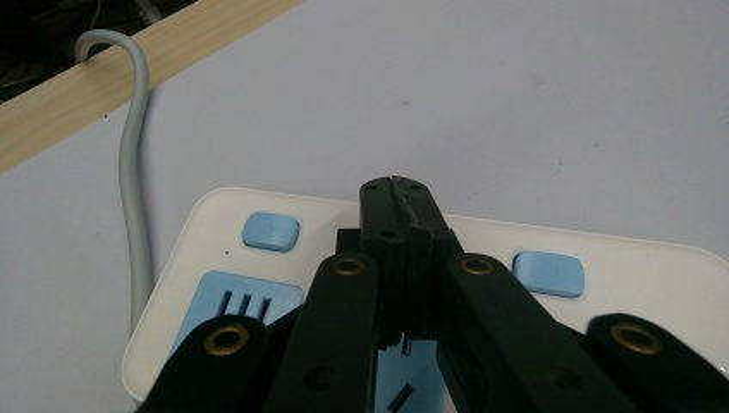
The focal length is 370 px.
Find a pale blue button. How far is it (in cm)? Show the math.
Pixel: (272, 229)
Opposite edges: (268, 248), (274, 214)
Size in the image = sqrt((274 - 268)^2 + (248 - 214)^2) = 35 px
True size ≈ 1.1 cm
Depth = focal length * true size / size in the image = 370 * 1.1 / 35 = 11.6 cm
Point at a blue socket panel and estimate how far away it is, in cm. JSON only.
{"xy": [250, 303], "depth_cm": 11.0}
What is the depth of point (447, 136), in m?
0.17
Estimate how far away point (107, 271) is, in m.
0.15
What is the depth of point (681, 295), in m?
0.10
